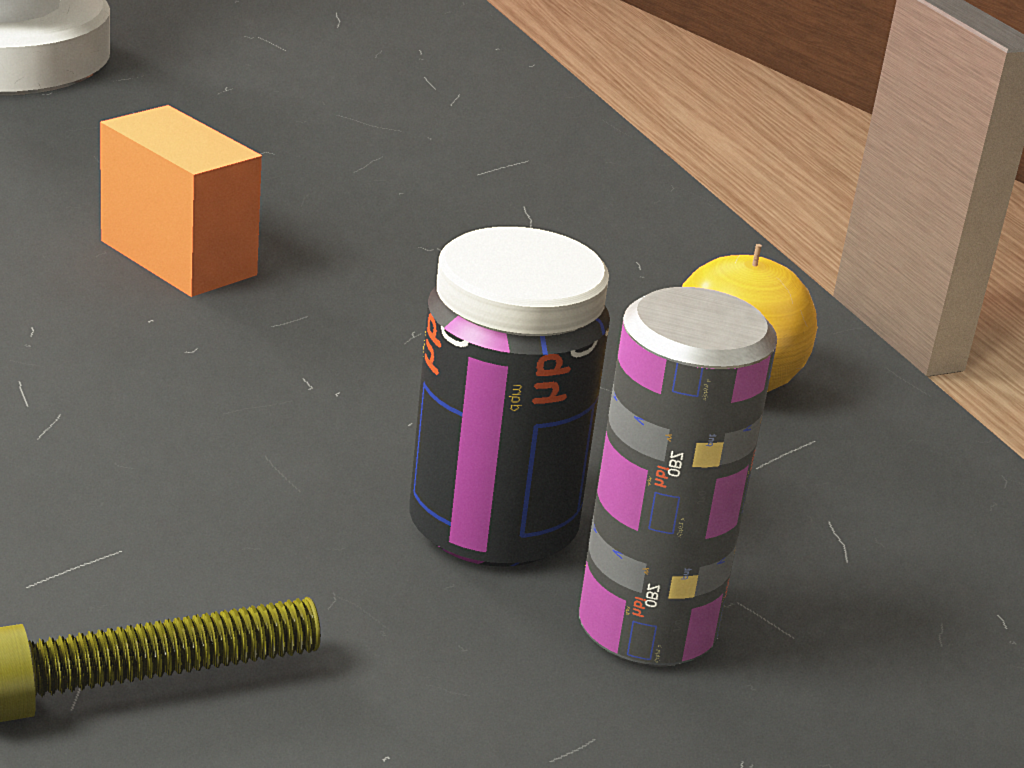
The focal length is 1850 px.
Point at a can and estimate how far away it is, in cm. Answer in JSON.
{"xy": [675, 473], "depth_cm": 63.1}
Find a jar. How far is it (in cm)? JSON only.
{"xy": [508, 394], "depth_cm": 67.6}
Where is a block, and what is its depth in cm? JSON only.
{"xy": [180, 199], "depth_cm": 86.8}
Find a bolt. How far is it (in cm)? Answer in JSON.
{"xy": [149, 650], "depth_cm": 62.5}
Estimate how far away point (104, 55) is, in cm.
111.8
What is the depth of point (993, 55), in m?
2.62
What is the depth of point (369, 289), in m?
0.91
